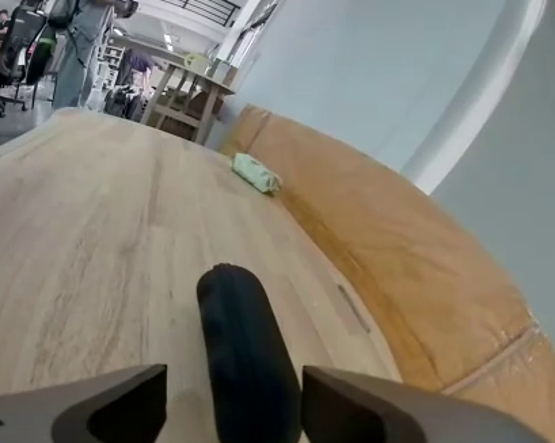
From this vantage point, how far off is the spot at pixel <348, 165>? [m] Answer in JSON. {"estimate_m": 0.597}
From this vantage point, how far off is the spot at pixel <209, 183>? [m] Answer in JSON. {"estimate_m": 0.455}
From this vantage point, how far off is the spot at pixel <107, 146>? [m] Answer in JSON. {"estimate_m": 0.327}
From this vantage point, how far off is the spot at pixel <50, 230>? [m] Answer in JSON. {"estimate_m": 0.128}
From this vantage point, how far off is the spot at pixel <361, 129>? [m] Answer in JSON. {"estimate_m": 0.660}
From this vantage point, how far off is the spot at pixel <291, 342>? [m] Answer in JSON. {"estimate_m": 0.216}
